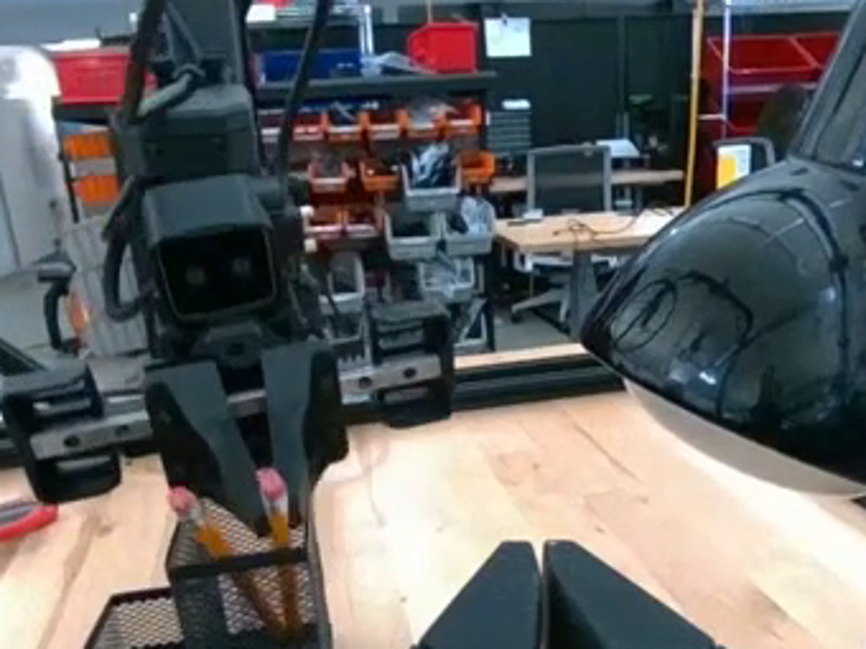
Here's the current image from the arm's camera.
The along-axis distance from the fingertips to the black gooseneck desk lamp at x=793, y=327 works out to 0.122 meters.
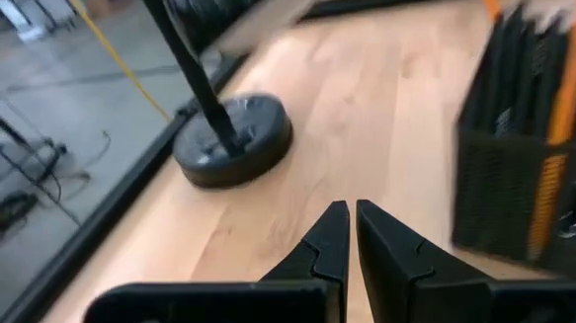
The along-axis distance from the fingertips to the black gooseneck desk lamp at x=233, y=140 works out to 0.206 meters.
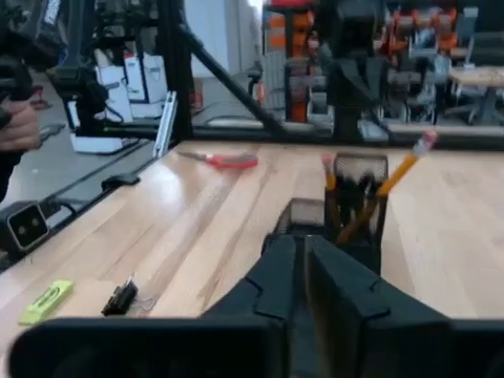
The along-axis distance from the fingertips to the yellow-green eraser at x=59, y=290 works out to 0.168 meters.
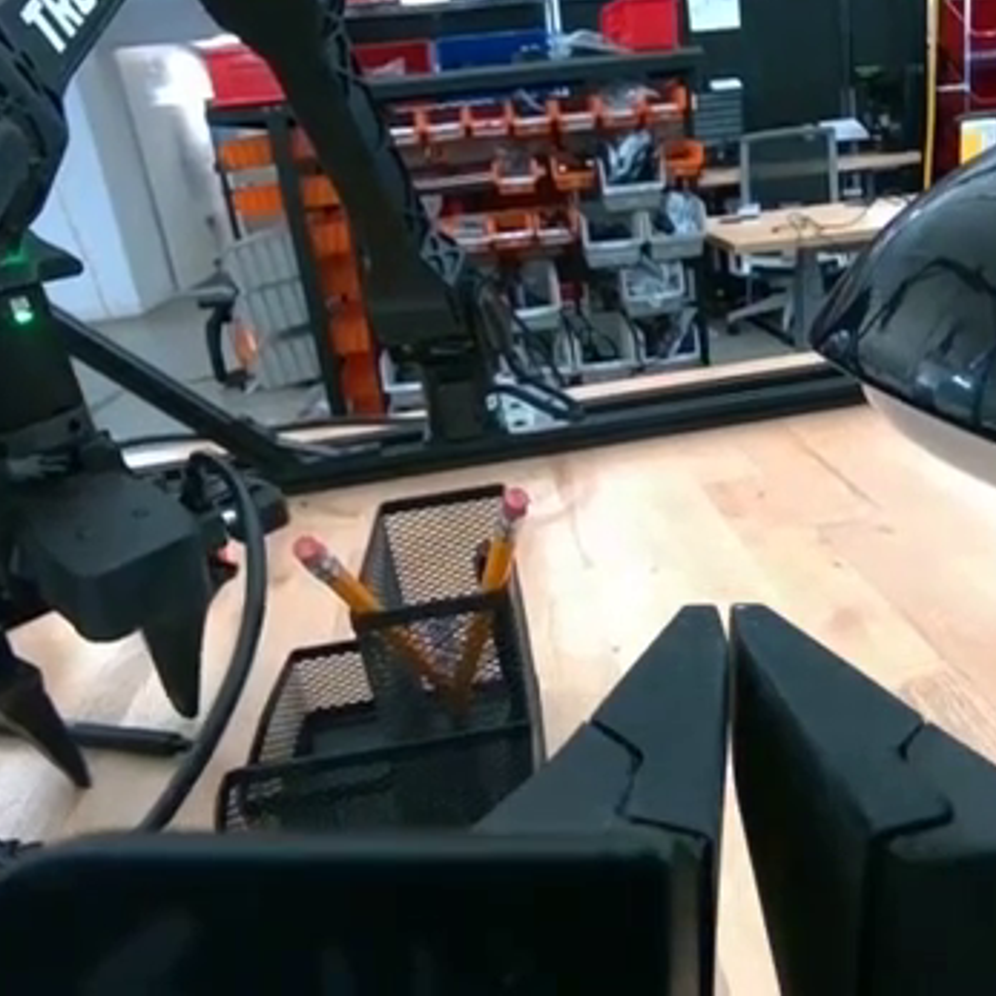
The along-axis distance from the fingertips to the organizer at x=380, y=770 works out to 0.140 meters.
